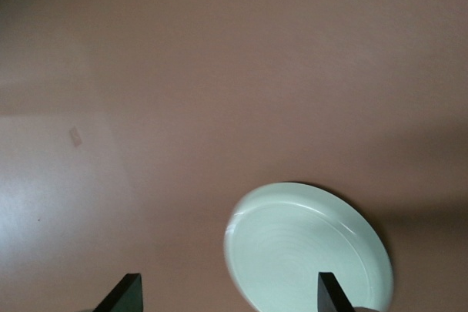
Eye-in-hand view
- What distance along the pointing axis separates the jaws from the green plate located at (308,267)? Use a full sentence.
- The approach depth from the fingertips to the green plate located at (308,267) is about 131 mm.
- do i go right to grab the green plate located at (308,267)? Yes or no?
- Yes.
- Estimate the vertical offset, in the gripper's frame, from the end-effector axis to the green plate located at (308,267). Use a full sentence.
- The up/down offset of the green plate located at (308,267) from the tool axis, in the end effector's frame, is 51 mm down.
